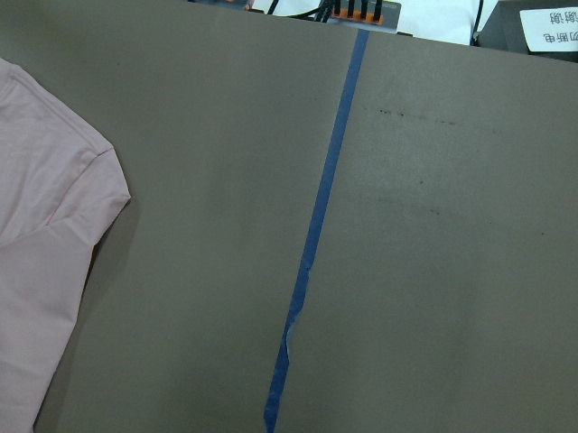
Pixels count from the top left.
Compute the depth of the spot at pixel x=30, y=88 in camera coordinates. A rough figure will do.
~15 inches
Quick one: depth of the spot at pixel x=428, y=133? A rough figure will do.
~14 inches
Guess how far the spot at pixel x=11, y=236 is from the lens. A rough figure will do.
~14 inches
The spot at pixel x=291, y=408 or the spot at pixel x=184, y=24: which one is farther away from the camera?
the spot at pixel x=184, y=24
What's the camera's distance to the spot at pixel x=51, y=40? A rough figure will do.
~16 inches
